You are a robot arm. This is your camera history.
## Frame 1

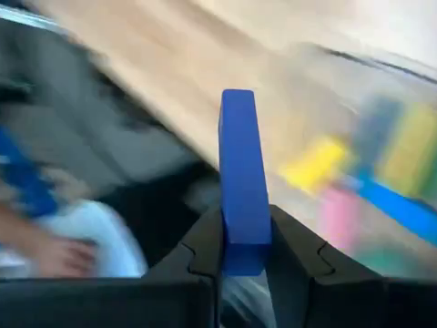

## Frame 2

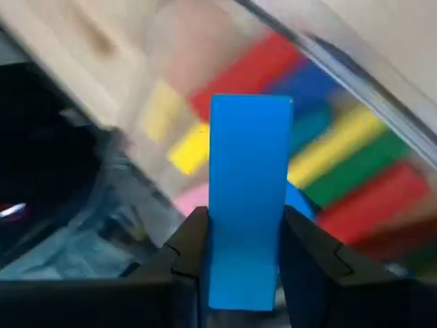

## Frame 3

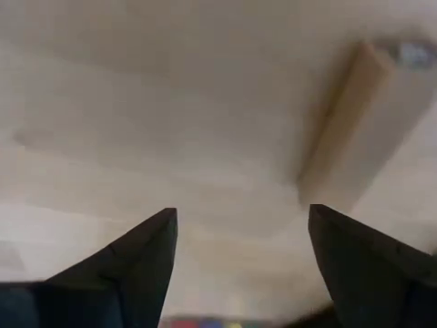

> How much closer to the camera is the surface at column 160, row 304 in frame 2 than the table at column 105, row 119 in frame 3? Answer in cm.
6.9 centimetres
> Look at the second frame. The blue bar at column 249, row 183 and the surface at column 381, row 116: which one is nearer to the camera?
the blue bar at column 249, row 183
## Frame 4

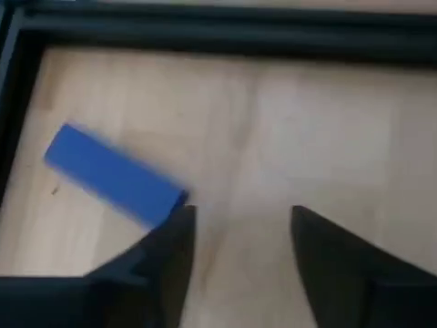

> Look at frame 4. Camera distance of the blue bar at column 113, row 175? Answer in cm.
about 14.9 centimetres
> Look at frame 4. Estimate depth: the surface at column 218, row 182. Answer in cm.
about 15.5 centimetres
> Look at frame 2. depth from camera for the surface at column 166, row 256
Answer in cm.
about 6.7 centimetres
